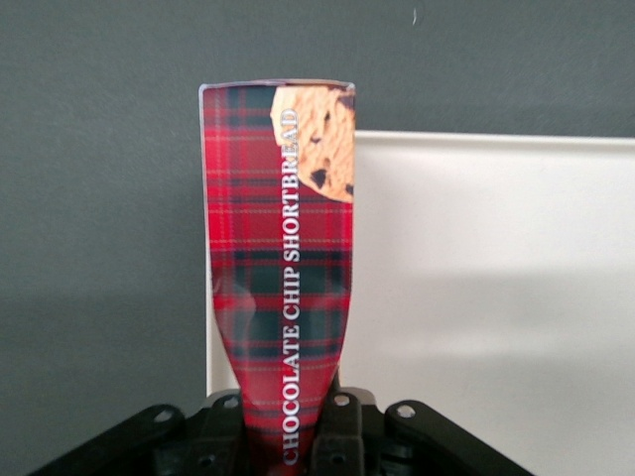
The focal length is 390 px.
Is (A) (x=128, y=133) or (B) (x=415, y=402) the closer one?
(B) (x=415, y=402)

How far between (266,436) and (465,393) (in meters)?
0.155

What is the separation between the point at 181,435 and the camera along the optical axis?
108 millimetres

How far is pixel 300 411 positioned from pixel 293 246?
46mm

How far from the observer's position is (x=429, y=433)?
0.098m

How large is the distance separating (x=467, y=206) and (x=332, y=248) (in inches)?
5.30

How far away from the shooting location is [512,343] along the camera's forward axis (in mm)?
219

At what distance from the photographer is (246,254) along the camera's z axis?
0.341ft

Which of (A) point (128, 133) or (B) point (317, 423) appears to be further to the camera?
(A) point (128, 133)

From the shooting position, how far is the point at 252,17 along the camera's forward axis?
20.2 cm

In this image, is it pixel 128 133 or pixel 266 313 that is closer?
pixel 266 313

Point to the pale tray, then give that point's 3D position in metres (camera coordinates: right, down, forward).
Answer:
(496, 297), at (0.100, 0.031, 0.217)

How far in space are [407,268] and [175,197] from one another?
134 mm

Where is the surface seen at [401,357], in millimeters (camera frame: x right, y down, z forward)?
(46, 65, 219)

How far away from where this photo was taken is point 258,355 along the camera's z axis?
0.343ft

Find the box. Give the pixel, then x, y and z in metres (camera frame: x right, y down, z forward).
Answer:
[280,268], at (-0.011, 0.007, 0.104)

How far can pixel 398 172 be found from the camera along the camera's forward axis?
0.691ft

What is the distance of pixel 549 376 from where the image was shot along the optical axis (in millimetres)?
221

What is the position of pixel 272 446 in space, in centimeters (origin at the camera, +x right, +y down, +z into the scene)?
(-1.3, 5.7, 10.7)
